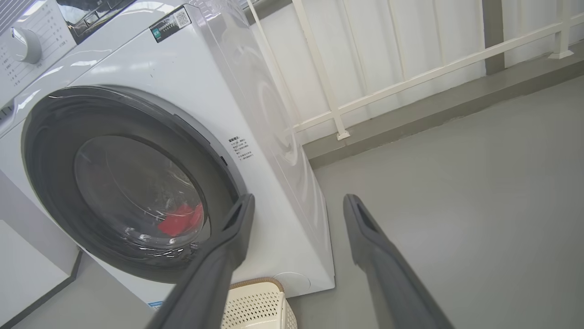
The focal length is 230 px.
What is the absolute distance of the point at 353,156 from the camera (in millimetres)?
1122

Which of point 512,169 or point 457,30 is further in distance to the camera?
point 457,30

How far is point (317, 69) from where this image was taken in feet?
3.487

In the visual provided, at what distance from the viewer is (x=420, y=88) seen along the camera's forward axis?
1.158m

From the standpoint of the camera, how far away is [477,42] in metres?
1.021

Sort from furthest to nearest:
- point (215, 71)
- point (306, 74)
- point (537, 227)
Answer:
point (306, 74), point (537, 227), point (215, 71)

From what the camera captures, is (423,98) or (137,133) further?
(423,98)

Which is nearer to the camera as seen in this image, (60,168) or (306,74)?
(60,168)

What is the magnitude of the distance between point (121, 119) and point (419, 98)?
51.15 inches

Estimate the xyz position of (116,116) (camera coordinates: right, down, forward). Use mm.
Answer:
(-284, -74, 356)

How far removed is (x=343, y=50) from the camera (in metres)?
1.075

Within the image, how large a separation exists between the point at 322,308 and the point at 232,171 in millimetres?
435

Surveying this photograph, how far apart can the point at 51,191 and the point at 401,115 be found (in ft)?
4.263

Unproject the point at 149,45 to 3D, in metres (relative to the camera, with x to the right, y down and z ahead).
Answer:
(-0.216, -0.178, 0.334)

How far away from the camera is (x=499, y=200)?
576 mm

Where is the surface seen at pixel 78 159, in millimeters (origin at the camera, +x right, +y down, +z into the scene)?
(-436, -5, 440)

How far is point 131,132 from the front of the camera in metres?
0.376

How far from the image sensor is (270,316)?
58.3 centimetres

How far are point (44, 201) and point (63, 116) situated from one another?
8.60 inches

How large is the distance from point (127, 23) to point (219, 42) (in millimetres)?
135

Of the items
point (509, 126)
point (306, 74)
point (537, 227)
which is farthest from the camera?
point (306, 74)

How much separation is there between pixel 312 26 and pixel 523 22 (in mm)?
966

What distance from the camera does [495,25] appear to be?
3.175 ft
